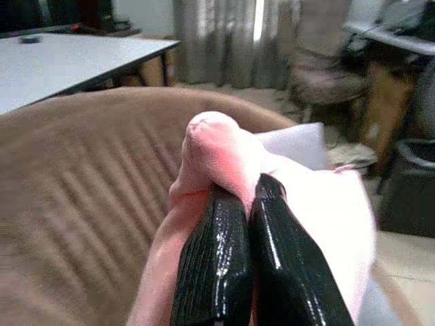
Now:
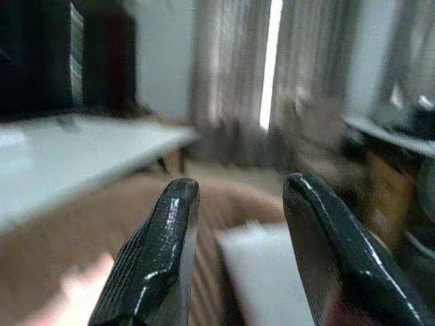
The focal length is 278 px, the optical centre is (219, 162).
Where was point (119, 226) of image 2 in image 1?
[71, 137]
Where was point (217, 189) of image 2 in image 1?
[190, 97]
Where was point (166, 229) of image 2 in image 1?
on the gripper
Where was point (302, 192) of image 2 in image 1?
on the gripper
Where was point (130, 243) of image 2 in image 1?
on the gripper
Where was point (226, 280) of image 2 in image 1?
hidden
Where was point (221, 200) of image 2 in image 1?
[194, 109]
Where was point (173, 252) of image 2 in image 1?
on the gripper
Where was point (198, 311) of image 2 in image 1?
hidden
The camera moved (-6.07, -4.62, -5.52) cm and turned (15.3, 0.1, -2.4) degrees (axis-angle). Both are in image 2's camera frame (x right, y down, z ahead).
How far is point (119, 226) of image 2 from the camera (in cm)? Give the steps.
Match in image 1: (71, 137)
Lens distortion: small
Corrected for the turn = (71, 137) rotated by (-15.3, -0.1, 2.4) degrees = (69, 205)
Disparity in x = 69 - 119 = -50 px
Pixels from centre = 69 - 219 = -150 px
Depth = (focal length × move right - pixels from centre × move ahead) / disparity = (278 × (-6.07) - (-150) × (-5.52)) / (-50) = (-1687.46 - 828) / (-50) = -2515.46 / (-50) = 50.3 cm
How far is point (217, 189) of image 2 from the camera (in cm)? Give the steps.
Match in image 1: (190, 97)
Lens distortion: small
Corrected for the turn = (190, 97) rotated by (-15.3, -0.1, 2.4) degrees = (191, 171)
Disparity in x = 191 - 217 = -26 px
Pixels from centre = 191 - 219 = -28 px
Depth = (focal length × move right - pixels from centre × move ahead) / disparity = (278 × (-6.07) - (-28) × (-5.52)) / (-26) = (-1687.46 - 154.56) / (-26) = -1842.02 / (-26) = 70.8 cm
